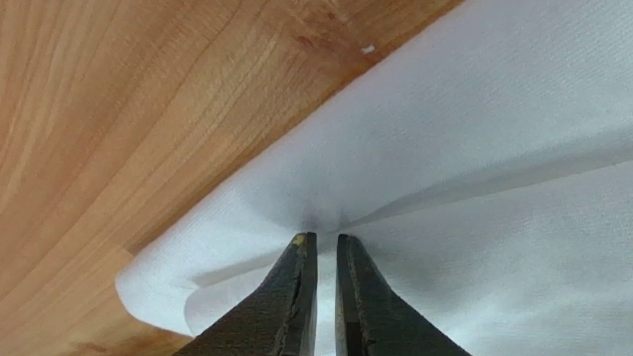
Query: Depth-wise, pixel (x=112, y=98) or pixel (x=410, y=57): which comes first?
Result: pixel (x=410, y=57)
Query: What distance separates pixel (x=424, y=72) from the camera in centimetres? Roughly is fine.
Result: around 10 centimetres
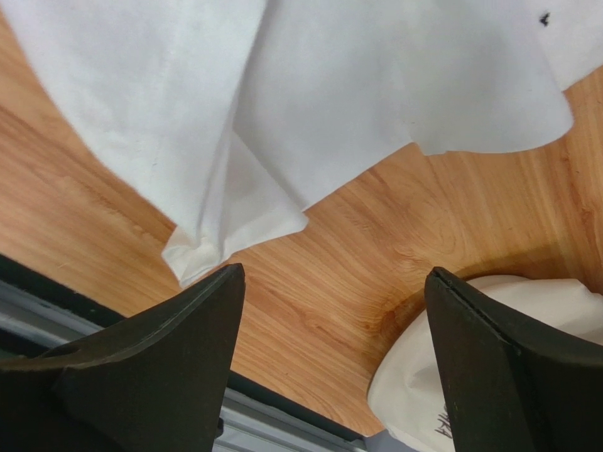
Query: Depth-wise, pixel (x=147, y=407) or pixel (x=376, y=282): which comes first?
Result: pixel (x=147, y=407)
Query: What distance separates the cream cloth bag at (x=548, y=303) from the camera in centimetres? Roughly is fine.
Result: around 24 centimetres
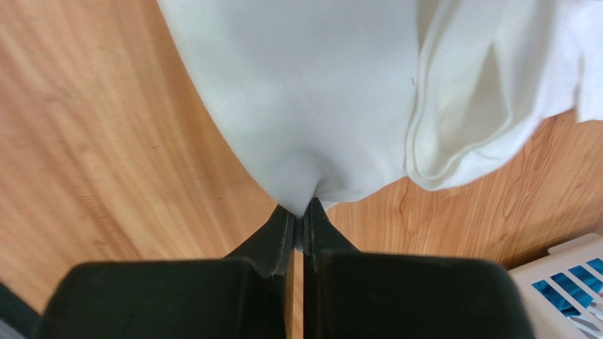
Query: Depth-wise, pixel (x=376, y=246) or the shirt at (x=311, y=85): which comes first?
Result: the shirt at (x=311, y=85)
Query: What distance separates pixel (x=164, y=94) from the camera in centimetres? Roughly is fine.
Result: around 14 centimetres
